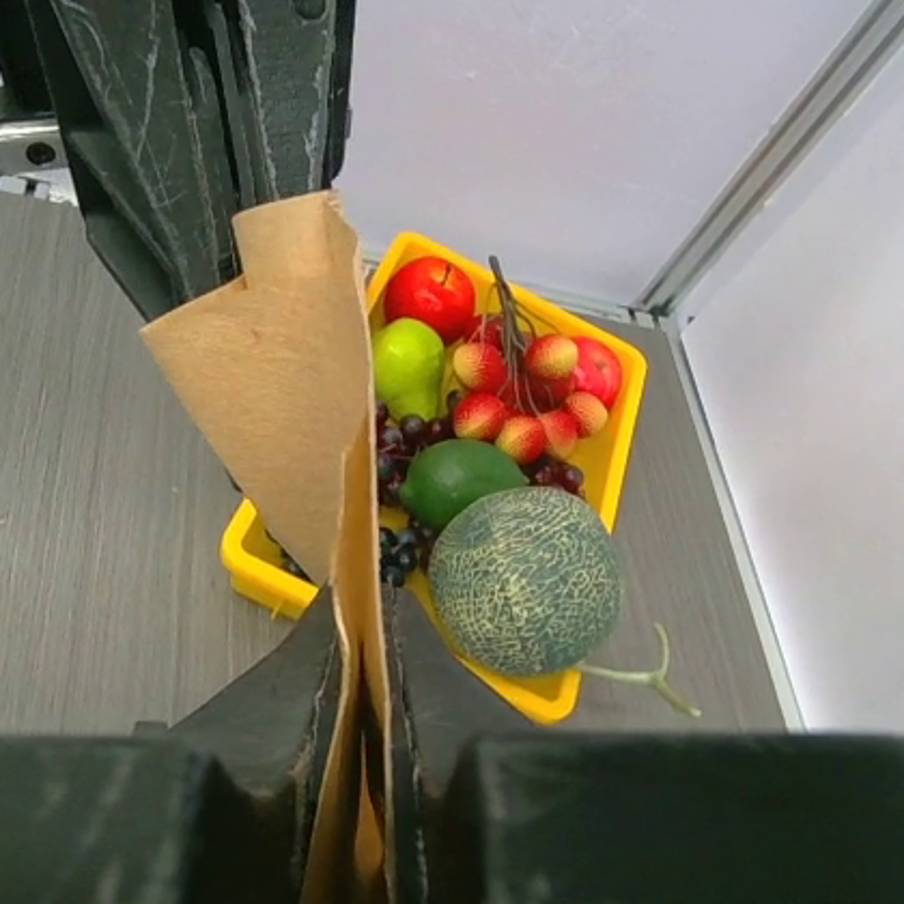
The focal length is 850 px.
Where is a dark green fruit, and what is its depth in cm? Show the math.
Location: (453, 472)
Edges: (404, 503), (501, 453)
Apparent size = sqrt((501 - 404)^2 + (503 - 453)^2) = 109 px
Actual size ≈ 7.6 cm
Depth = focal length * actual size / apparent size = 850 * 7.6 / 109 = 59.3 cm
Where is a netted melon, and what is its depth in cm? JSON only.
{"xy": [524, 580], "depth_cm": 47.7}
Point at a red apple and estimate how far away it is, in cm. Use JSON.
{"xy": [429, 289], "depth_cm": 69.1}
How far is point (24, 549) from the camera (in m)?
0.54
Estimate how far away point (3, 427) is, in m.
0.58
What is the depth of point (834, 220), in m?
0.72
